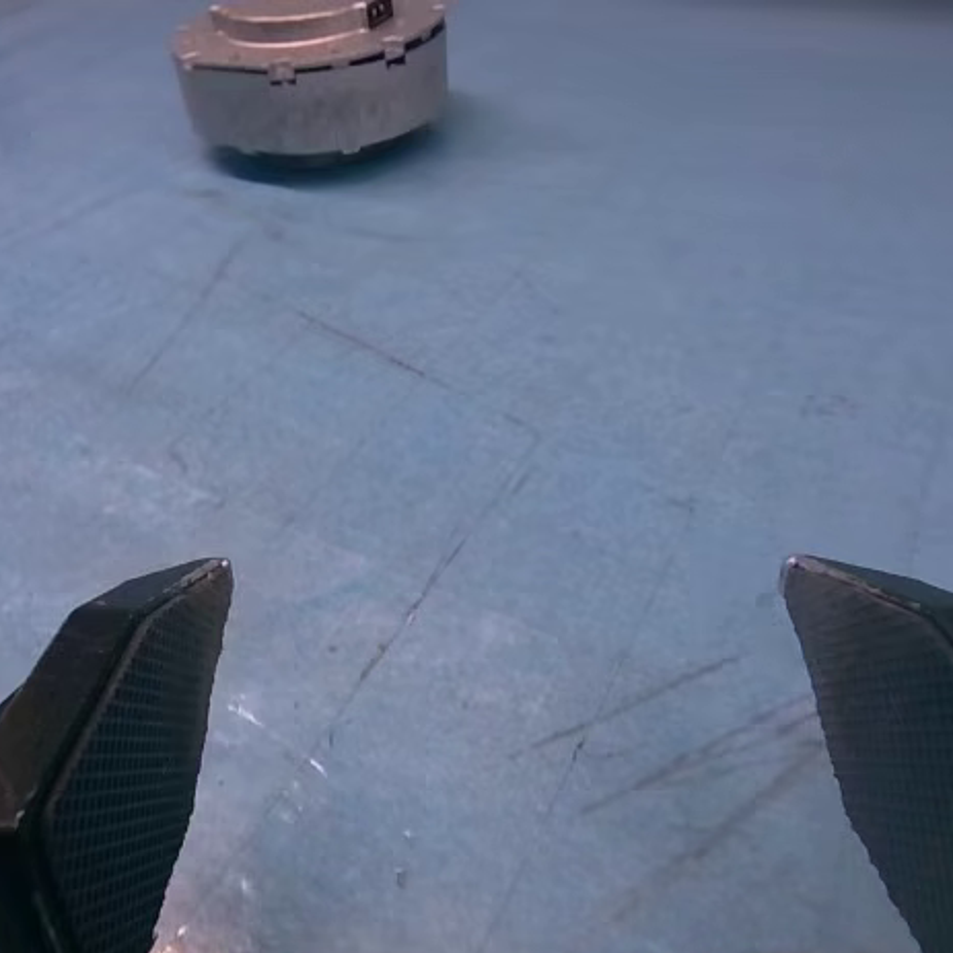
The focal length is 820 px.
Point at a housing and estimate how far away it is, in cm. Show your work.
Location: (309, 81)
Edges: (178, 78), (447, 78)
Apparent size = 447 − 178 = 269 px
Physical size ≈ 9.3 cm
Depth = focal length × physical size ÷ apparent size = 820 × 9.3 ÷ 269 = 28.3 cm
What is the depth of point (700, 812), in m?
0.119
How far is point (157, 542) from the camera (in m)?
0.166
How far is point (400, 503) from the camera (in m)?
0.170
